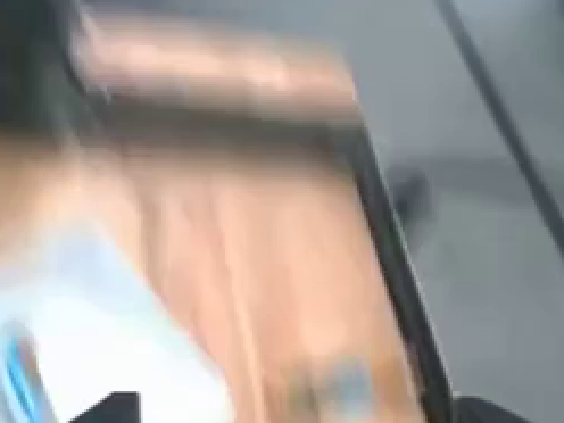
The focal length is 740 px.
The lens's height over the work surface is 52 centimetres.
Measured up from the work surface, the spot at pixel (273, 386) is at 0 centimetres.
